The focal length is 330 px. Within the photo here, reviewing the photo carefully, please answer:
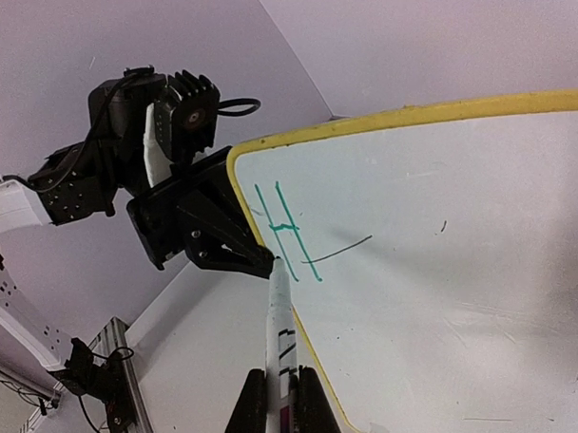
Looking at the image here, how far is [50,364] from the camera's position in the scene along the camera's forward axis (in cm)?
40.4

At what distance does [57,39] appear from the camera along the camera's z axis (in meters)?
0.462

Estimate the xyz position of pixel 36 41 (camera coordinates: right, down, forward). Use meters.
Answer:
(-0.485, -0.339, 0.437)

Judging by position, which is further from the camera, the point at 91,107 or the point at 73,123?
the point at 73,123

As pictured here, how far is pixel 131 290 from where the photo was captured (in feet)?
2.258

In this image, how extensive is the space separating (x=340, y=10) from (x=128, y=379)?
81.3 cm

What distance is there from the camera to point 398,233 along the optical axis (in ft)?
0.443

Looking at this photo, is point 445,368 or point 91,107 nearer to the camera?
point 445,368

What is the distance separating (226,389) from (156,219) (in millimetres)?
330

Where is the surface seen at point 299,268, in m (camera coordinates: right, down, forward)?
(0.006, 0.030, 0.190)

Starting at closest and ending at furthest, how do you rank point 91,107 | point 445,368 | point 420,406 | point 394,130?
point 394,130 → point 445,368 → point 420,406 → point 91,107

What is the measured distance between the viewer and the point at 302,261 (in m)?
0.186

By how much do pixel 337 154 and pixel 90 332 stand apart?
78.2 centimetres

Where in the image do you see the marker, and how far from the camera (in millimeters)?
[279, 314], 113 millimeters

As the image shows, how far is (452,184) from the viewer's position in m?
0.108

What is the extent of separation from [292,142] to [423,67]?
0.474m

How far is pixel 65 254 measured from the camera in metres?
0.585

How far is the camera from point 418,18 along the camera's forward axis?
421mm
